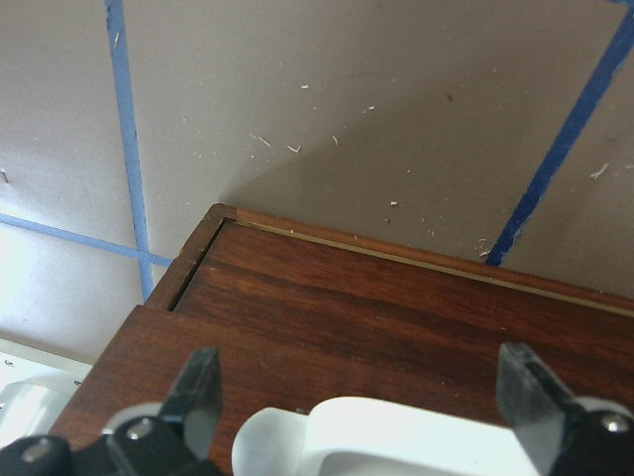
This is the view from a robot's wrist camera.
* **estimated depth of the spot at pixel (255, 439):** 19.2 centimeters.
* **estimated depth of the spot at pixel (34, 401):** 50.7 centimeters.
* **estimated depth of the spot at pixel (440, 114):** 23.7 centimeters.
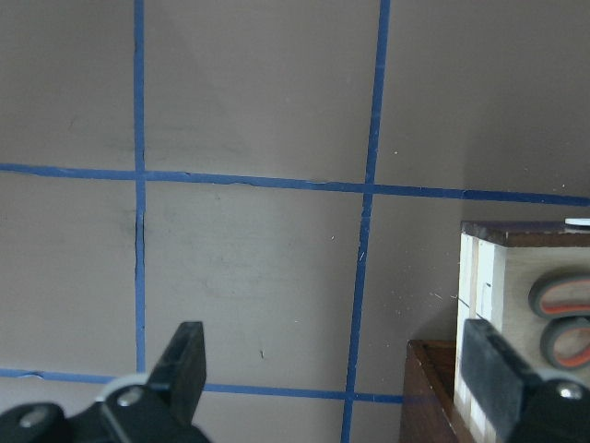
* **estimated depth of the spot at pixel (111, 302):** 47.4 centimeters.
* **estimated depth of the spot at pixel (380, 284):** 46.5 centimeters.
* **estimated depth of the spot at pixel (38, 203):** 45.6 centimeters.
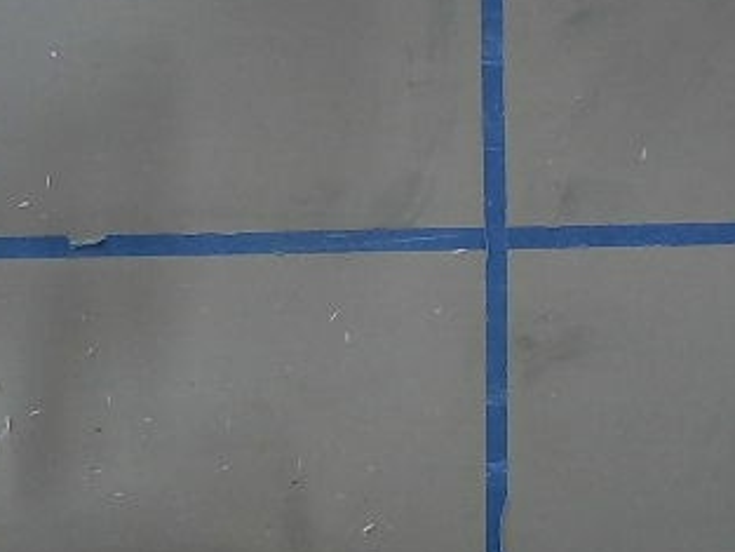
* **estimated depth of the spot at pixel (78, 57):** 48.4 centimeters.
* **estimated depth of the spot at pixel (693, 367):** 48.8 centimeters.
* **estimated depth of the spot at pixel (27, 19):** 48.4 centimeters.
